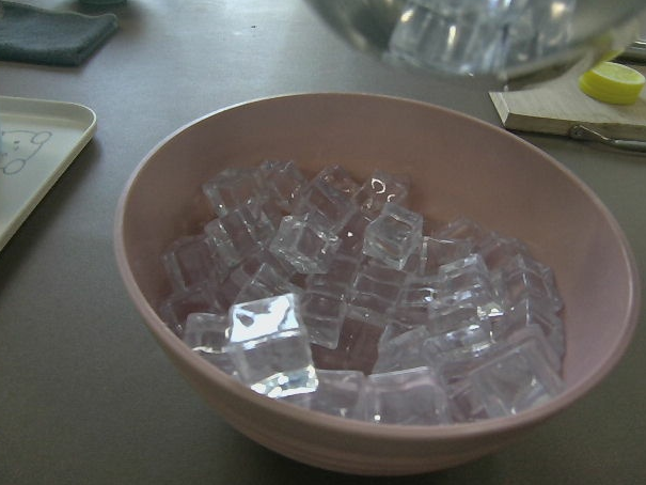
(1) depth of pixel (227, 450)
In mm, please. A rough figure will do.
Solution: about 219 mm
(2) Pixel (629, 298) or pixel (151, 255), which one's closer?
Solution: pixel (629, 298)
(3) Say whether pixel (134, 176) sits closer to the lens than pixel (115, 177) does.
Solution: yes
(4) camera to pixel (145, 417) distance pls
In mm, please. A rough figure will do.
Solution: about 227 mm
